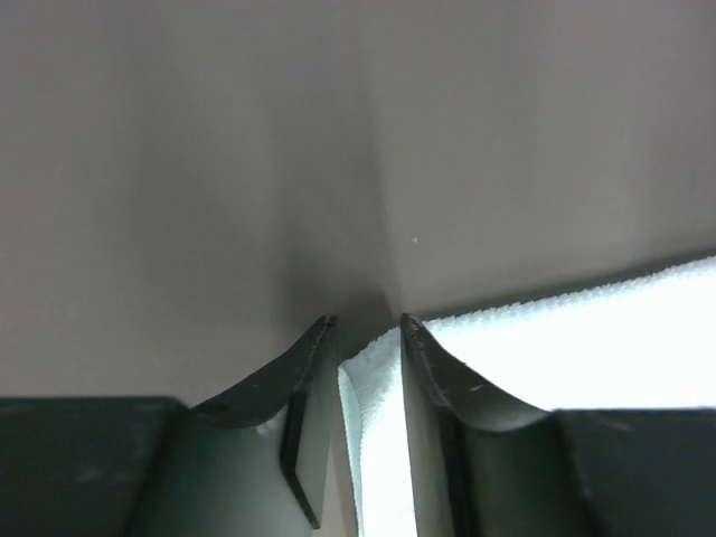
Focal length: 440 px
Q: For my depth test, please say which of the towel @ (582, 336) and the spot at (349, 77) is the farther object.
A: the towel @ (582, 336)
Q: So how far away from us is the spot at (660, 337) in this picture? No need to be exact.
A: approx. 0.19m
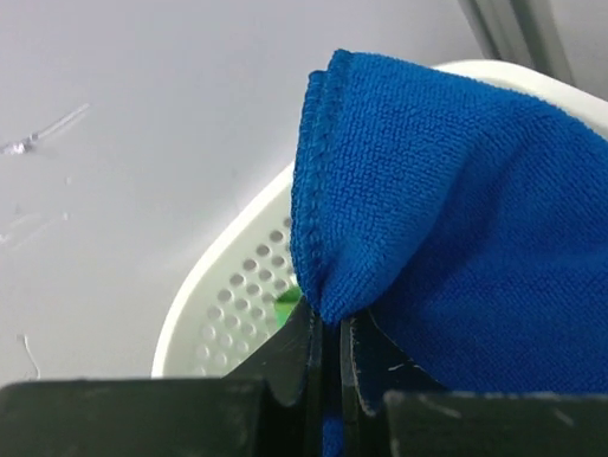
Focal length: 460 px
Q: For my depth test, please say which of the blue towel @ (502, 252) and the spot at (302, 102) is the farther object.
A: the spot at (302, 102)
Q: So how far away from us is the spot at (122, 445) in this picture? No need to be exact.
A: approx. 0.03m
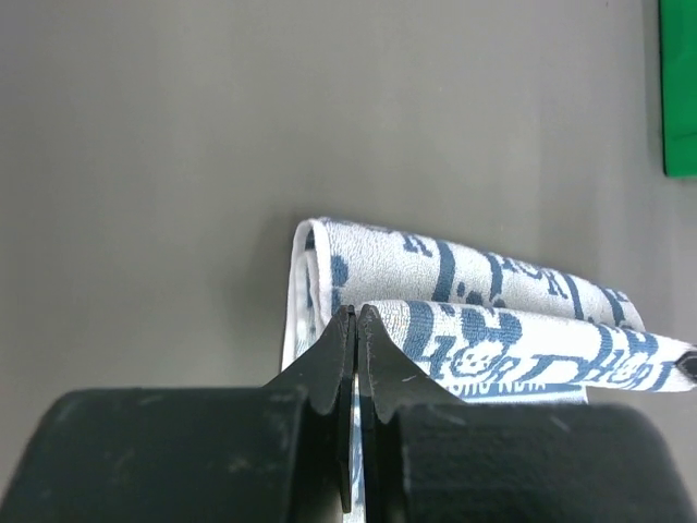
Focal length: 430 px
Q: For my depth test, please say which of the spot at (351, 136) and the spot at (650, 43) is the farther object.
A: the spot at (650, 43)
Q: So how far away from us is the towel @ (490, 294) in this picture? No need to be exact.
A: approx. 0.23m
